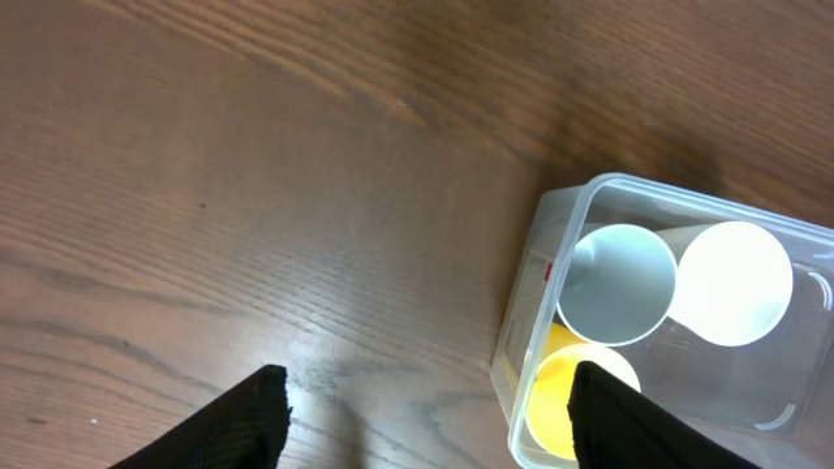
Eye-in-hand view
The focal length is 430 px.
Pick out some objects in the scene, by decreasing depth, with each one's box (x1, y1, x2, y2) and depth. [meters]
- clear plastic bin: [491, 173, 834, 469], 0.378 m
- white cup: [558, 224, 678, 347], 0.316 m
- yellow cup: [526, 324, 640, 460], 0.273 m
- white cup: [658, 221, 794, 347], 0.270 m

